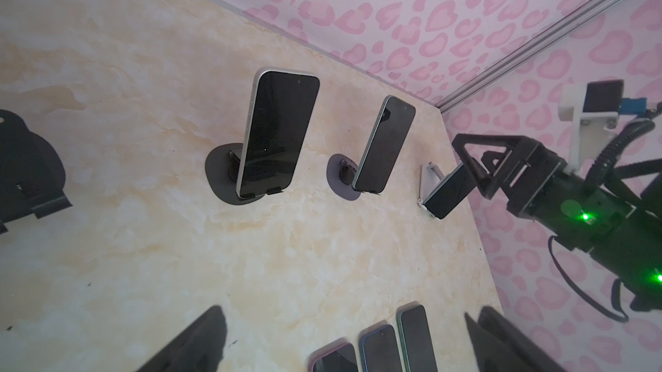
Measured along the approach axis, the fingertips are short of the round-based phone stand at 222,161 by 25.3 centimeters.
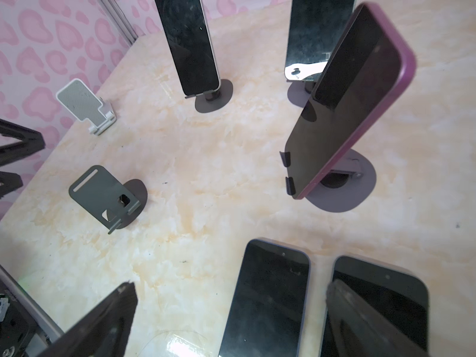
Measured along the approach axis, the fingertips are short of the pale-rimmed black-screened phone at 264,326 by 5.2 centimeters.
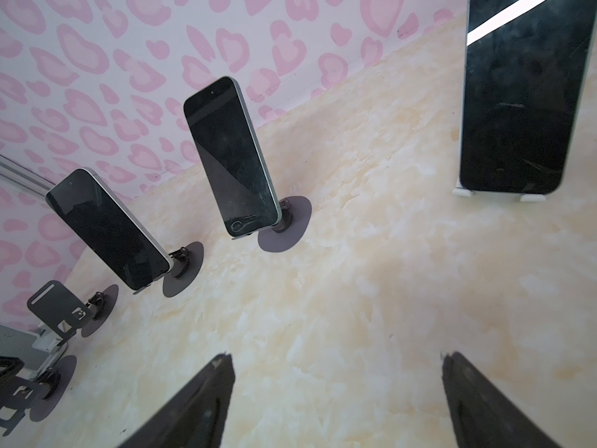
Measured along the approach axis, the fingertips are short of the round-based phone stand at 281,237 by 22.3 centimeters.
